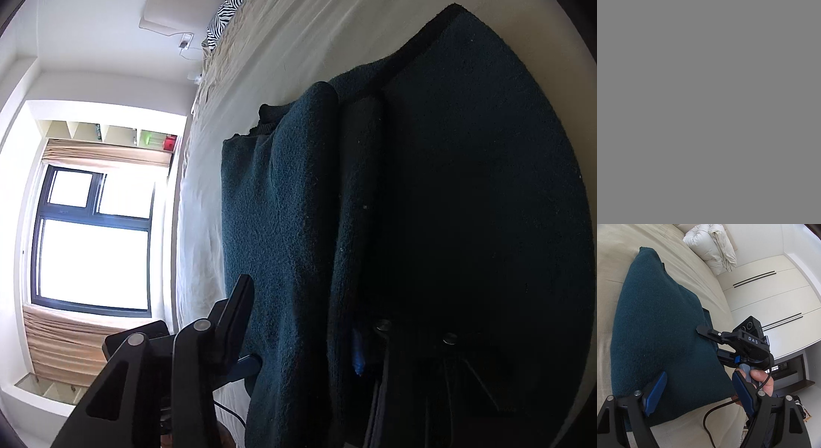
### Compare the spot at pixel [634, 398] with the spot at pixel [626, 314]: which one is closer to the camera? Use a full sentence.
Between the spot at pixel [626, 314] and the spot at pixel [634, 398], the nearer to the camera turns out to be the spot at pixel [634, 398].

### please estimate depth for the spot at pixel [627, 288]
Use a full sentence.
The camera is separated from the spot at pixel [627, 288] by 9 centimeters.

### depth from camera for the spot at pixel [723, 417]
Use a full sentence.
Relative to the camera, the spot at pixel [723, 417] sits at a depth of 26 centimeters.

### Estimate depth: the spot at pixel [763, 268]. Use a full sentence.
The range from the camera to the spot at pixel [763, 268] is 169 centimeters.

### What is the distance between the camera and the spot at pixel [764, 307]? Use a full sentence.
The estimated depth of the spot at pixel [764, 307] from the camera is 162 centimeters.

### Would you say the spot at pixel [746, 305] lies more than 400 centimeters from where the camera is? Write 1 for yes and 0 for no.
0

### How far is the spot at pixel [634, 398] to the spot at pixel [626, 314]? Use a full sentence.
A string stretched from the spot at pixel [634, 398] to the spot at pixel [626, 314] would measure 9 centimeters.

